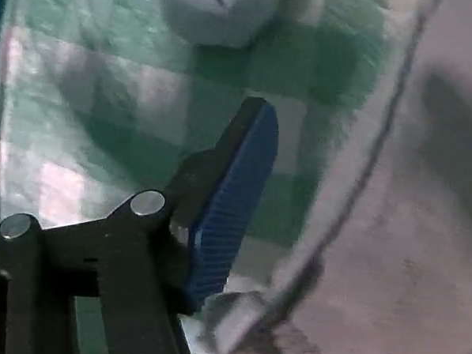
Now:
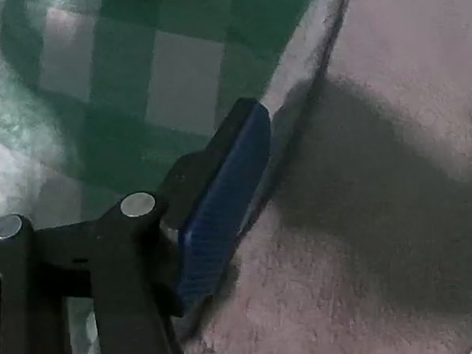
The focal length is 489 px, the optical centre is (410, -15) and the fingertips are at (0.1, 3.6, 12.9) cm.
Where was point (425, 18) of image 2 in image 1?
[469, 87]
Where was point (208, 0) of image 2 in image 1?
[291, 65]
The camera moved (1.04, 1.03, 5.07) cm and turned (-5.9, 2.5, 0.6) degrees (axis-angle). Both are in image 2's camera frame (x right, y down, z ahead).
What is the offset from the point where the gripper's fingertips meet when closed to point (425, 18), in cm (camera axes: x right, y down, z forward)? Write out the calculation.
Match in image 1: (469, 87)
Lens distortion: too large to triangulate
Depth ≈ 14.2 cm
Right of the camera = (x - centre x) * depth / focal length = (425 - 410) * 14.2 / 489 = 0.4 cm
Down from the camera = (y - centre y) * depth / focal length = (18 - (-15)) * 14.2 / 489 = 1.0 cm
From the fingertips = (right, down, depth) - fingertips = (0.4, 1.0, 14.2) - (0.1, 3.6, 12.9) = (0.3, -2.6, 1.3) cm
Between the fingers? no
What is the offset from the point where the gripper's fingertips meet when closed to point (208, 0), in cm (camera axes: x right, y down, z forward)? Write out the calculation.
Match in image 1: (291, 65)
Lens distortion: too large to triangulate
Depth ≈ 16.7 cm
Right of the camera ≈ -7.3 cm
Down from the camera ≈ 0.6 cm
From the fingertips = (right, down, depth) - fingertips = (-7.3, 0.6, 16.7) - (0.1, 3.6, 12.9) = (-7.4, -3.0, 3.8) cm
Between the fingers? no
